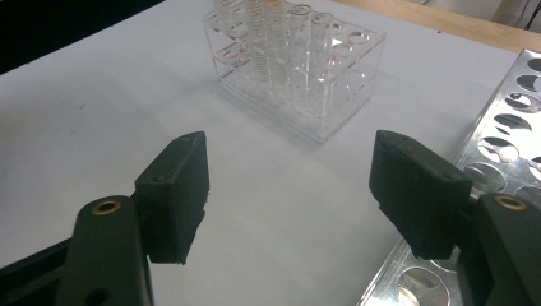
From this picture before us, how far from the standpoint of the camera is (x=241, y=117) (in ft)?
0.94

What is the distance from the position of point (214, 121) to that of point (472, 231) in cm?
24.7

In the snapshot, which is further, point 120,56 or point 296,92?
point 120,56

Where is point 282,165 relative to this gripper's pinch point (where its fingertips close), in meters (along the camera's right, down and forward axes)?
(0.002, 0.004, 0.133)

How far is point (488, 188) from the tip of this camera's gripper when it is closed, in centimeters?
10.2

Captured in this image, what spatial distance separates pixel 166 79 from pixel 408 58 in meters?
0.29

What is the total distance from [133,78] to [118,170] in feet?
0.47

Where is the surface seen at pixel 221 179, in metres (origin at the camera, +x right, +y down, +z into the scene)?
(-0.042, 0.023, 0.241)

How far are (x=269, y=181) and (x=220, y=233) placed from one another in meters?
0.06

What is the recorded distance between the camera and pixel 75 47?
39.9 centimetres

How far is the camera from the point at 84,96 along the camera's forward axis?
0.33 m

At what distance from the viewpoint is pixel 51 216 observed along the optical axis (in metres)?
0.23

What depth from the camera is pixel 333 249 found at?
0.646ft

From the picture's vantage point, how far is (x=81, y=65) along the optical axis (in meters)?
0.37

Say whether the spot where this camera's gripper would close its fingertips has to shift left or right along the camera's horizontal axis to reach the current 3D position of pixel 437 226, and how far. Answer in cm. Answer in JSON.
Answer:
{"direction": "right", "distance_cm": 3.6}

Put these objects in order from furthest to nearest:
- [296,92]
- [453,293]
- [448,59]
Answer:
[448,59] → [296,92] → [453,293]

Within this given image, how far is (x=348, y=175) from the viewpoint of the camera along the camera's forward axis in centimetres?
23.3

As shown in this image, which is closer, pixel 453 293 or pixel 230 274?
pixel 453 293

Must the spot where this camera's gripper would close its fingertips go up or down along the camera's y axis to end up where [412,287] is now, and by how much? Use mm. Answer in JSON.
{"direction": "down", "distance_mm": 49}

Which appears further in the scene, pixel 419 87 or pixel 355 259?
pixel 419 87

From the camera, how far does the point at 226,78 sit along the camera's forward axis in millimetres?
326

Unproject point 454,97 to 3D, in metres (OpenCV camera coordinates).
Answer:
(0.187, -0.056, 0.279)

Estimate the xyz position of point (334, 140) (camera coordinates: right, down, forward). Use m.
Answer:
(0.060, -0.011, 0.258)

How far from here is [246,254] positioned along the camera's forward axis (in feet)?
0.65

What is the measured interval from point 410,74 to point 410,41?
6.7cm

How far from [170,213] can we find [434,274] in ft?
0.36

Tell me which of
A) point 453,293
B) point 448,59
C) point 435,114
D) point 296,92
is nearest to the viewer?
point 453,293
